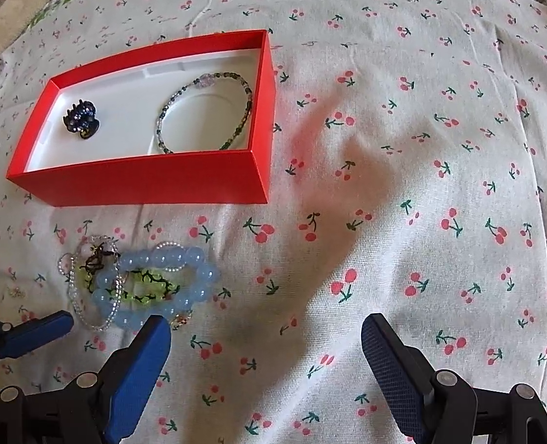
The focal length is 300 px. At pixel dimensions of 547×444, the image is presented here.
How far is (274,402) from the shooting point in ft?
0.400

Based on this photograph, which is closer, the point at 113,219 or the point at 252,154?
the point at 252,154

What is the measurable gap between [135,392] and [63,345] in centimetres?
13.9

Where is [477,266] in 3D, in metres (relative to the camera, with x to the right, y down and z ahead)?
(0.118, 0.024, 0.143)

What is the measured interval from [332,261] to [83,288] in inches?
6.48

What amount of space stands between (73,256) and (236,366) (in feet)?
0.457

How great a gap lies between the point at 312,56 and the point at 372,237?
145mm

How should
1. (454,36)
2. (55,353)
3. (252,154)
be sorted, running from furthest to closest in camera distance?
(454,36) → (55,353) → (252,154)

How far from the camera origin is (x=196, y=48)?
0.166 meters

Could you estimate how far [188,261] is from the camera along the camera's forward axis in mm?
168

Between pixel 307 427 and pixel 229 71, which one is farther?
pixel 229 71

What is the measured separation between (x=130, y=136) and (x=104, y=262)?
0.272ft

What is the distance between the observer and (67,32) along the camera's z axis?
276mm

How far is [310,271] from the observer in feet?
0.502

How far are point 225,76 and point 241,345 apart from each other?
0.153 meters

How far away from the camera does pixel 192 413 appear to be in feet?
0.462

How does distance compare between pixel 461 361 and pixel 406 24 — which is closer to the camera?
pixel 461 361

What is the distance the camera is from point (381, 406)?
0.128 m

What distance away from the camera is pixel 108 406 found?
0.196 ft

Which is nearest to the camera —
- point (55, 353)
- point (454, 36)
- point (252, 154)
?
point (252, 154)

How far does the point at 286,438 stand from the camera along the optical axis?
0.419ft

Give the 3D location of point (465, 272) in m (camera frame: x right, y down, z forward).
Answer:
(0.109, 0.027, 0.143)

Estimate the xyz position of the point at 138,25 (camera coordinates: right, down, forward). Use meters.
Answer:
(-0.142, -0.214, 0.249)
